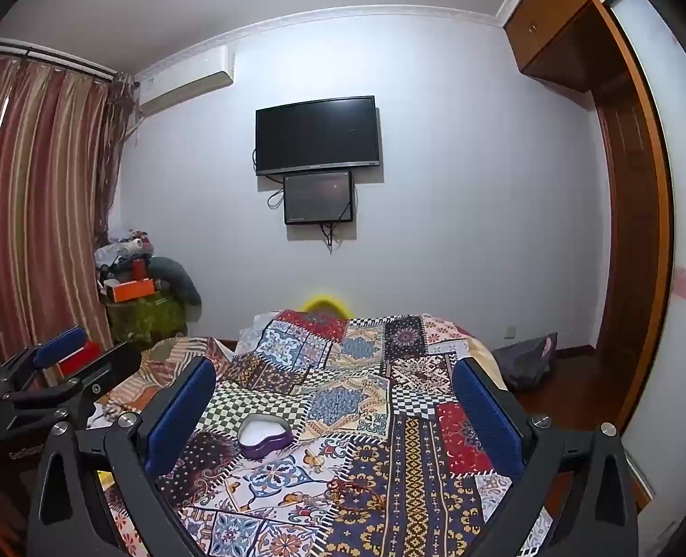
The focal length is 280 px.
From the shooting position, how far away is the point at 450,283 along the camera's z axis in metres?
1.615

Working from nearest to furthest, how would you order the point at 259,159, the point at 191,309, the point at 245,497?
the point at 245,497
the point at 259,159
the point at 191,309

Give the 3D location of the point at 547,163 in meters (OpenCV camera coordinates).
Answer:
(1.355, -0.759, 1.379)

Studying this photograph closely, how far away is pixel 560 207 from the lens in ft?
4.664

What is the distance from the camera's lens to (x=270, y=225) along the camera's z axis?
65.89 inches

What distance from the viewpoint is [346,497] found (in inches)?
11.04

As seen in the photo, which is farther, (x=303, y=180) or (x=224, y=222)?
(x=224, y=222)

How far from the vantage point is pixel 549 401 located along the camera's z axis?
1217mm

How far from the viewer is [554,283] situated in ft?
4.989

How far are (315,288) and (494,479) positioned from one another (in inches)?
59.30

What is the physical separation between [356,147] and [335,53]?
0.742 meters

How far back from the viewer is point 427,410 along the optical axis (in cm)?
49.4

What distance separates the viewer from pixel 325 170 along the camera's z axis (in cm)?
152.1

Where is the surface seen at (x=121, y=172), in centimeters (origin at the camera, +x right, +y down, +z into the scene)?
(-187.1, -91.9, 171.6)

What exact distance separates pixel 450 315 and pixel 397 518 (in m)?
1.548

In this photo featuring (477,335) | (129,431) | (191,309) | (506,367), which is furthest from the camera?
(191,309)

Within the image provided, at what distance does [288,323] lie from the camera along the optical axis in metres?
0.938

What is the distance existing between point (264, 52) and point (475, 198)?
1722 mm

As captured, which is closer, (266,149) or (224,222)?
(266,149)

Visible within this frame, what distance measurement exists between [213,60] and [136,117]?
0.918 metres

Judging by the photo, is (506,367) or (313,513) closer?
(313,513)

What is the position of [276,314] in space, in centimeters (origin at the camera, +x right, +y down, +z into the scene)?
(-24.4, 13.1, 101.0)

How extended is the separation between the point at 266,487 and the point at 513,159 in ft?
6.299
